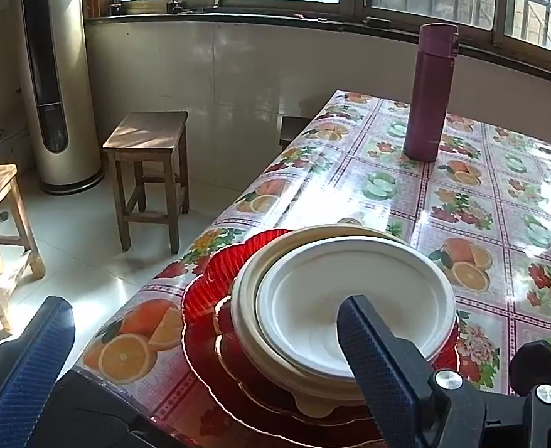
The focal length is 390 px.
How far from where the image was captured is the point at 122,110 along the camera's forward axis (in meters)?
1.906

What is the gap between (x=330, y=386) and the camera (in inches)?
7.71

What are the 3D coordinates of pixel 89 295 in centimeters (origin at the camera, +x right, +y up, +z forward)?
(-66.3, -27.2, 127.3)

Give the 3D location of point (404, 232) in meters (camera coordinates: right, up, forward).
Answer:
(0.152, -0.011, 0.437)

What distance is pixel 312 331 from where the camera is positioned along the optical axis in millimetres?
271

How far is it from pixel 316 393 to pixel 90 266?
4.664 feet

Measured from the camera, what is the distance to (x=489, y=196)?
0.523 m

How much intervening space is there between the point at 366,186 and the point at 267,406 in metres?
0.364

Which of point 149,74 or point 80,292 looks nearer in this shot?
point 80,292

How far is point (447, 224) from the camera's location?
45.5cm

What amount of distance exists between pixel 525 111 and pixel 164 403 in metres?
1.530

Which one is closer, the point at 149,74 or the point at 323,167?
the point at 323,167

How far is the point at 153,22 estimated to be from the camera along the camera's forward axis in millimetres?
1579

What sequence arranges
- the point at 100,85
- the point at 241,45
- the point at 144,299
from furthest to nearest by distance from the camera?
the point at 100,85
the point at 241,45
the point at 144,299

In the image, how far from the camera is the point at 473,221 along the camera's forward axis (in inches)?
18.21

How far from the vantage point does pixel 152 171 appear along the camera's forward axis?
67.58 inches

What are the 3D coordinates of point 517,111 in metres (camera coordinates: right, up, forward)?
(0.949, 0.396, 1.230)

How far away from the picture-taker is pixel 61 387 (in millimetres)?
228

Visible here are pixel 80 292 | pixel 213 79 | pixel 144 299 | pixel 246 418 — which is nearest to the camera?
pixel 246 418

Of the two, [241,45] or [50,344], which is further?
[241,45]

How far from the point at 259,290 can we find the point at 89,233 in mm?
1537

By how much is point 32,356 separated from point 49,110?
1.878 m

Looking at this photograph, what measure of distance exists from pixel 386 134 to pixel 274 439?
0.584 metres
